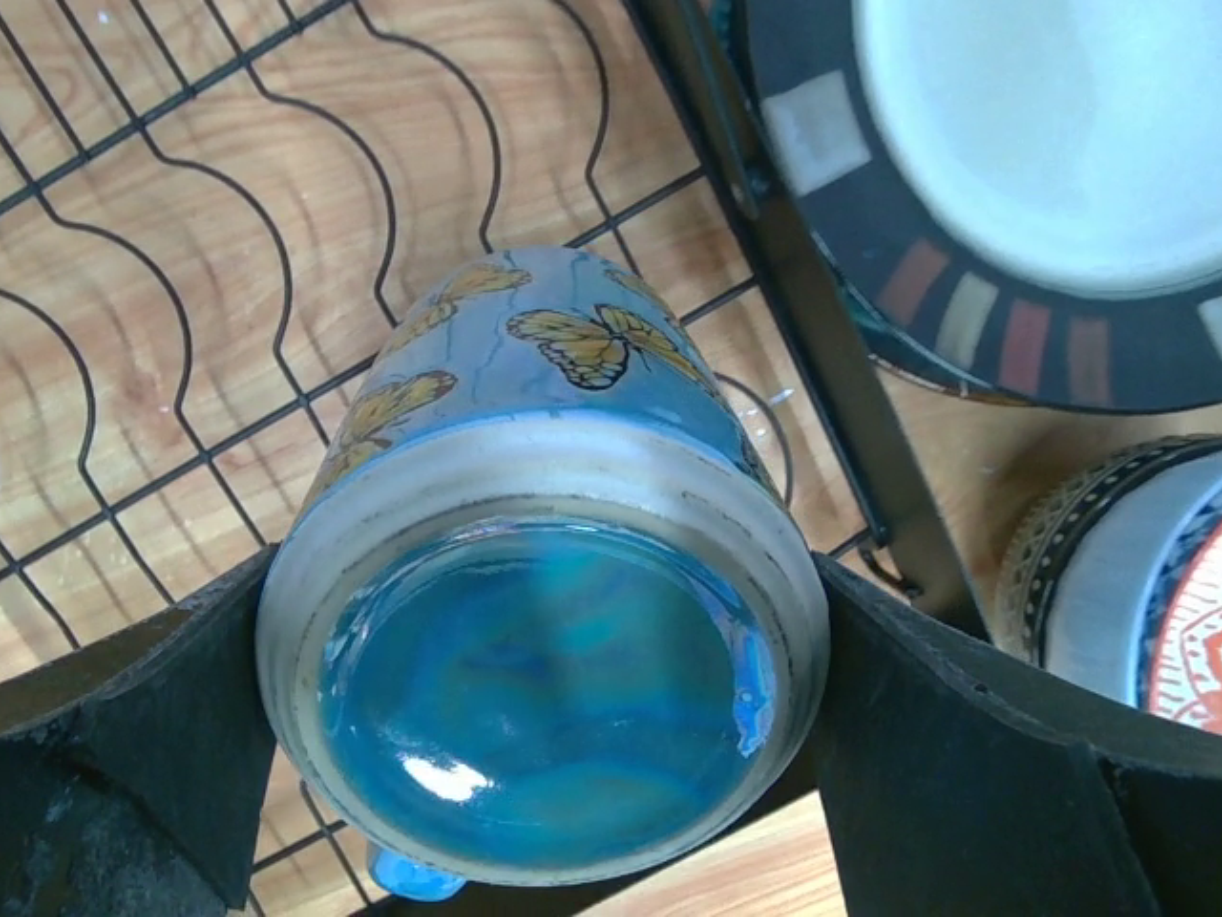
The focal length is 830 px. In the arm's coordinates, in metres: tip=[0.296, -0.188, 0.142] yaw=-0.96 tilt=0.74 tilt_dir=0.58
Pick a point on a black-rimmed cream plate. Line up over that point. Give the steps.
Black-rimmed cream plate: pixel (1070, 161)
Spot straight below the gripper: (551, 562)
Error right in the image ≈ 0.146 m
Error up in the image ≈ 0.091 m
Image right, in the arm's axes = (cos(yaw), sin(yaw)) = (cos(-0.96), sin(-0.96)) = (0.574, -0.819)
Image up, in the arm's axes = (-sin(yaw), cos(yaw)) = (0.819, 0.574)
Move = error right × image right + error up × image up = 0.146 × (0.574, -0.819) + 0.091 × (0.819, 0.574) = (0.158, -0.067) m
New position = tip + move = (0.296, -0.188) + (0.158, -0.067) = (0.454, -0.255) m
Distance to move = √(0.158² + (-0.067)²) = 0.172 m
Lined up before the move (within 0.02 m)? 0.172 ≥ 0.02, so no
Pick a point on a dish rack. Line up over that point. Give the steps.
Dish rack: pixel (63, 329)
Spot straight below the gripper: (551, 562)
Error right in the image ≈ -0.155 m
Error up in the image ≈ 0.042 m
Image right, in the arm's axes = (cos(yaw), sin(yaw)) = (cos(-0.96), sin(-0.96)) = (0.574, -0.819)
Image up, in the arm's axes = (-sin(yaw), cos(yaw)) = (0.819, 0.574)
Move = error right × image right + error up × image up = -0.155 × (0.574, -0.819) + 0.042 × (0.819, 0.574) = (-0.055, 0.151) m
New position = tip + move = (0.296, -0.188) + (-0.055, 0.151) = (0.241, -0.037) m
Distance to move = √((-0.055)² + 0.151²) = 0.161 m
Lined up before the move (within 0.02 m)? 0.161 ≥ 0.02, so no
